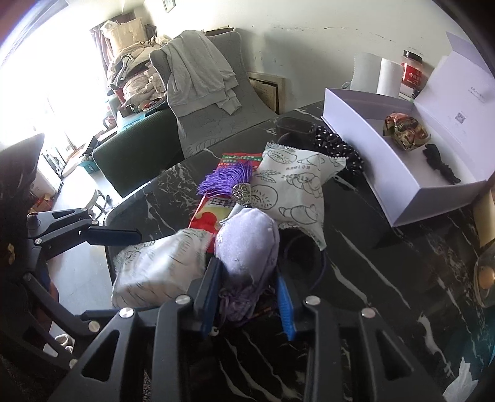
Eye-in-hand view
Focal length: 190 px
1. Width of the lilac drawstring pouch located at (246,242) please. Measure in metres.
0.031m
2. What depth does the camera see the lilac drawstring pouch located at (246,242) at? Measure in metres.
0.111m
